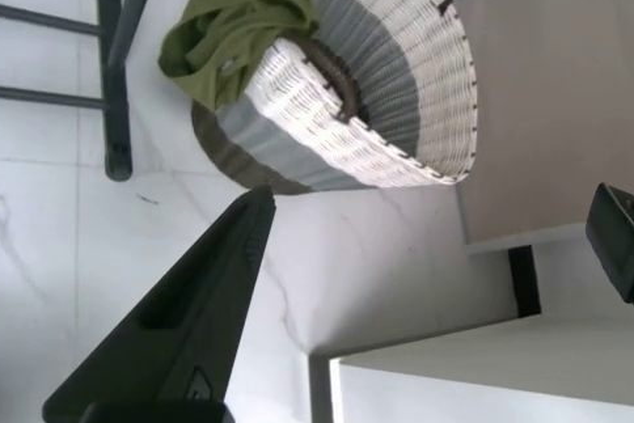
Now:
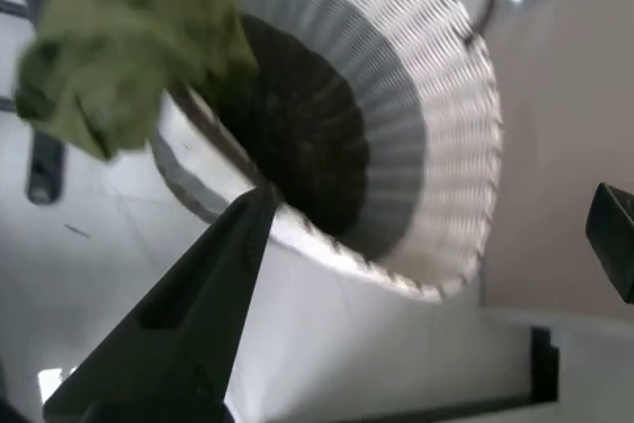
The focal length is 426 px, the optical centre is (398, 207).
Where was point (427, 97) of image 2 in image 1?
[413, 55]
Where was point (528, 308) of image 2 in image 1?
[505, 235]
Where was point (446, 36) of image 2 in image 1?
[425, 7]
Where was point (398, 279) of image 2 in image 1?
[426, 167]
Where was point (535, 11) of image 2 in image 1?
out of view
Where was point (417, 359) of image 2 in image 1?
[423, 291]
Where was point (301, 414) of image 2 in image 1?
[342, 340]
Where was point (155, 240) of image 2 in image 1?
[207, 204]
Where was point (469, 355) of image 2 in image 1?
[464, 286]
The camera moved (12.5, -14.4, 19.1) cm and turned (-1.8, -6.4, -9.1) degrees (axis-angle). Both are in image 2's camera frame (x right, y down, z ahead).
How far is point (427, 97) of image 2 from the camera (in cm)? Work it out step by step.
In image 1: (413, 55)
Lens distortion: small
Corrected for the turn = (413, 55) rotated by (1.8, 6.4, 9.1) degrees = (487, 46)
Shift in x = 487 - 427 = 60 px
Pixels from centre = 487 - 398 = 89 px
Depth = (focal length * move right - pixels from centre * move ahead) / shift = (426 * 12.5 - 89 * 19.1) / 60 = (5325 - 1699.9) / 60 = 3625.1 / 60 = 60.4 cm
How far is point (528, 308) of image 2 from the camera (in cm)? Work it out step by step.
In image 1: (505, 235)
Lens distortion: small
Corrected for the turn = (505, 235) rotated by (1.8, 6.4, 9.1) degrees = (552, 243)
Shift in y = 243 - 308 = -65 px
Pixels from centre = 243 - 207 = 36 px
Depth = (focal length * move down - pixels from centre * move ahead) / shift = (426 * (-14.4) - 36 * 19.1) / (-65) = (-6134.4 - 687.6) / (-65) = -6822 / (-65) = 105.0 cm
